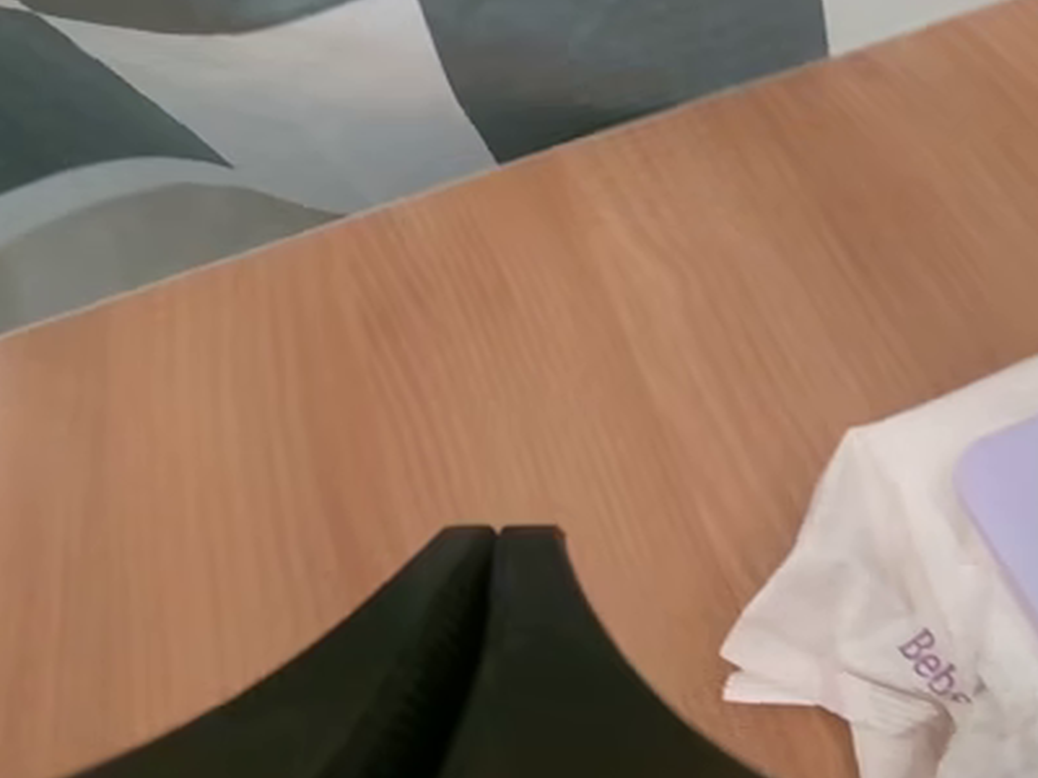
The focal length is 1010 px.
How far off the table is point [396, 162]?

Its height is 0 millimetres.

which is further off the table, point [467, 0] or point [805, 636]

It's point [467, 0].

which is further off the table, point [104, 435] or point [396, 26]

It's point [396, 26].

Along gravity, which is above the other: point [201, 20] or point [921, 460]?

Point [201, 20] is higher.

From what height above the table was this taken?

The camera is at 276 millimetres.

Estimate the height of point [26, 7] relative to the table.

It's 99 millimetres up.

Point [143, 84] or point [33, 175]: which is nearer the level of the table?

It's point [33, 175].

